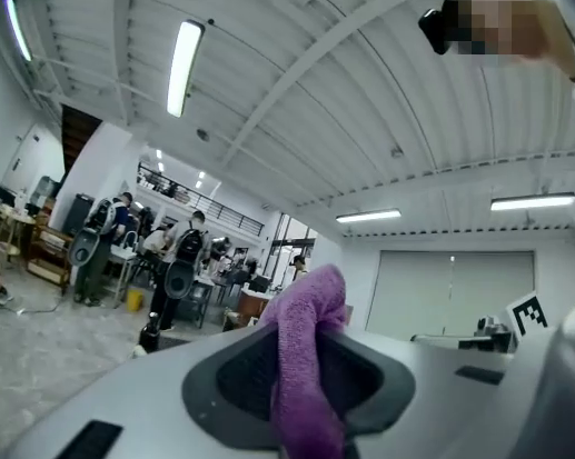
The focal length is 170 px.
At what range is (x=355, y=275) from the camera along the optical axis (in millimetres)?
4264

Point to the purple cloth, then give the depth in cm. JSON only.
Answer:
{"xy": [310, 371], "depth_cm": 7.2}

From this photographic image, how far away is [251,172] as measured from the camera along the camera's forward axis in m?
3.143

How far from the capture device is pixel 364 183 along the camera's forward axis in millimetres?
2501

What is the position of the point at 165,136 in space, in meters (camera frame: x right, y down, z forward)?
(-2.114, -1.660, 2.388)

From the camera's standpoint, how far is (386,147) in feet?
5.667

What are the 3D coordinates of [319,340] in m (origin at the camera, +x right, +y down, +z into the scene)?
(0.018, 0.063, 0.082)

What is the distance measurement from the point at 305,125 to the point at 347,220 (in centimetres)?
182.3

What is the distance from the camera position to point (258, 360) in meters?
0.069

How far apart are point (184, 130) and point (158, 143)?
0.536 meters

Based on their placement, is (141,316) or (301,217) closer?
(141,316)

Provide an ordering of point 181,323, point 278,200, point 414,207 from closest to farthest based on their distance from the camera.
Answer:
point 181,323 → point 414,207 → point 278,200

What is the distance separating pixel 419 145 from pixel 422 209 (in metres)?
1.478

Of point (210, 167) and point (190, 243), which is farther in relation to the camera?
point (210, 167)

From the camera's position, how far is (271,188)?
3.549m

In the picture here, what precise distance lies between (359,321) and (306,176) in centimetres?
365.0

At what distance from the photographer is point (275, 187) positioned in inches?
136.16

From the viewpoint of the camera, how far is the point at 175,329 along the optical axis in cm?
186.0
